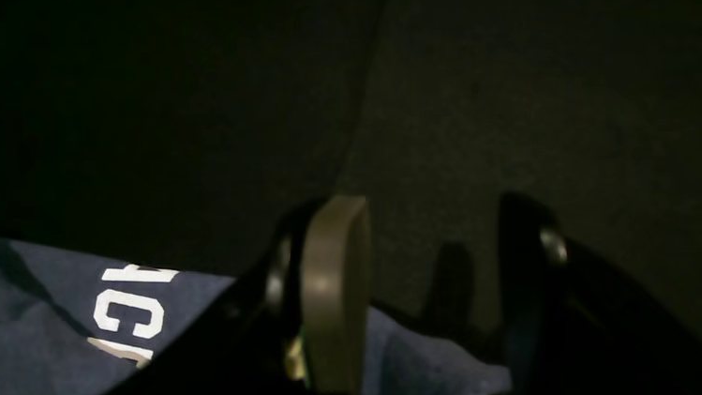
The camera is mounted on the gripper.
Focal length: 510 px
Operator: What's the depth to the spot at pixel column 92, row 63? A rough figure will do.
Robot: 33 centimeters.
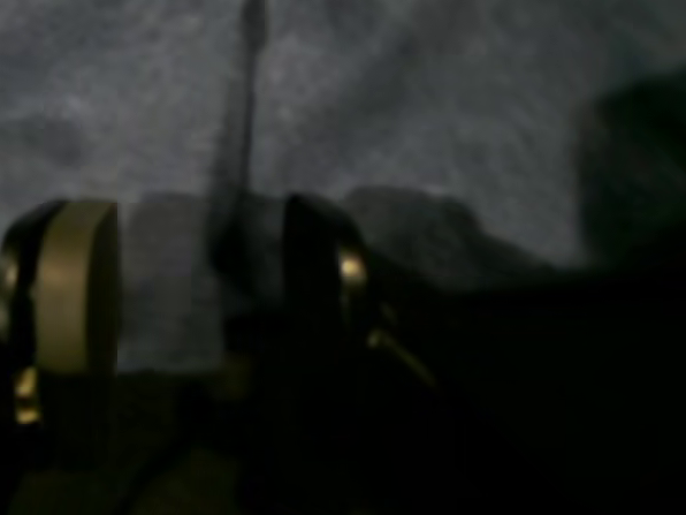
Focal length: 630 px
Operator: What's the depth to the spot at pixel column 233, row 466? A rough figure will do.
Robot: 15 centimeters.
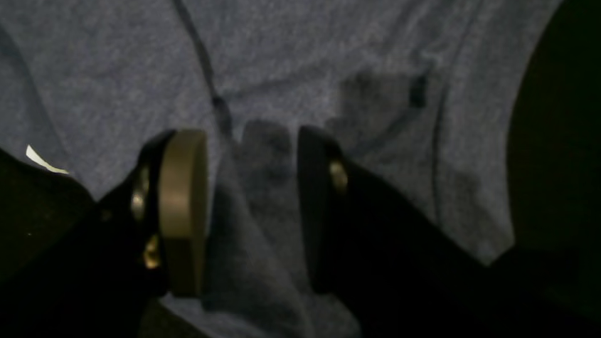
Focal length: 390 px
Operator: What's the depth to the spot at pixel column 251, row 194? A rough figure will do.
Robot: 17 centimeters.
